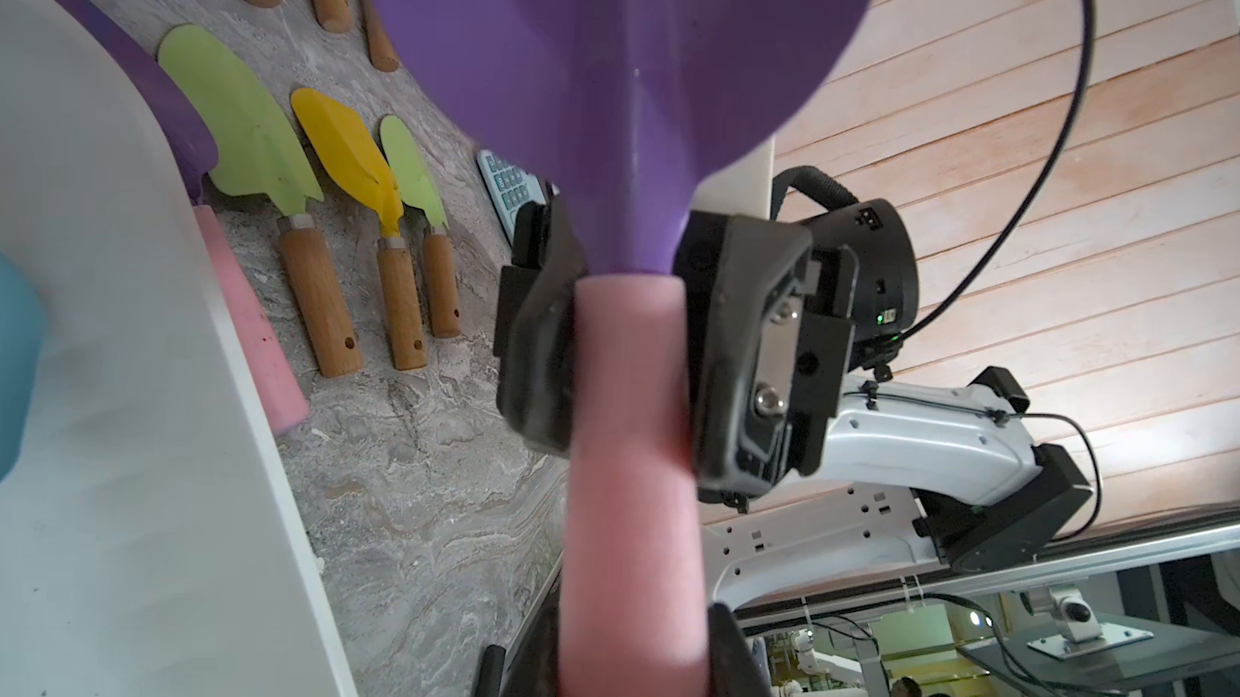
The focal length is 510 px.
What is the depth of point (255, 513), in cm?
17.3
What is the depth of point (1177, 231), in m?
0.64
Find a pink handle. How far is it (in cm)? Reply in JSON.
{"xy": [631, 624], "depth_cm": 7.0}
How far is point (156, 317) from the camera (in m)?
0.17
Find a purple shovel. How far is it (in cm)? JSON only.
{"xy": [186, 131], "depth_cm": 23.3}
